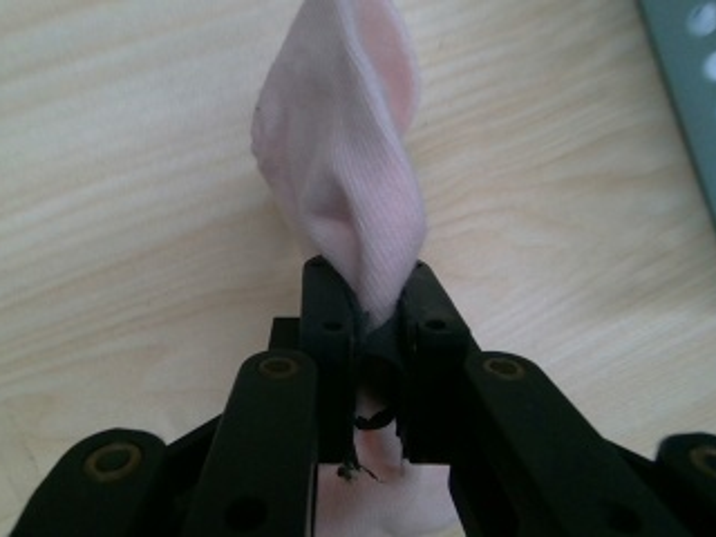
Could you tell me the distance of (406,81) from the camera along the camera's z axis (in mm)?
96

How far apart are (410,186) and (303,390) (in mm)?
45

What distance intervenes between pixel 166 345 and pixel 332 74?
107 mm

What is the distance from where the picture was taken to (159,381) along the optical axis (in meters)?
0.15

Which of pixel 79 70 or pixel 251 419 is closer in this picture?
pixel 251 419

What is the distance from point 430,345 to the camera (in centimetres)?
8.0

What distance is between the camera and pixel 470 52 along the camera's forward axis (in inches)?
6.68

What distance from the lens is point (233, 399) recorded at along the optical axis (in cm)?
6.5

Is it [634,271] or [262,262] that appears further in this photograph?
[634,271]

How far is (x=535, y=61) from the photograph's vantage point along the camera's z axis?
174 millimetres

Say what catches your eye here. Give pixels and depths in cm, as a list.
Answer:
- pale pink sock (350,168): 9.2 cm

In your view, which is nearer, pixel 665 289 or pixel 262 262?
pixel 262 262

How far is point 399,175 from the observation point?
9.2 cm

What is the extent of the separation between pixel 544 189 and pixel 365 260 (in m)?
0.11

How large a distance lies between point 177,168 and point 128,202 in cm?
1.9

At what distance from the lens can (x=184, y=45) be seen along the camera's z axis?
0.504 ft

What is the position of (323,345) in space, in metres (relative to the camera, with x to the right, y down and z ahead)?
(-0.006, 0.013, 0.081)

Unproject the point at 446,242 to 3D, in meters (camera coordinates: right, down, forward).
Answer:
(0.030, -0.009, 0.170)
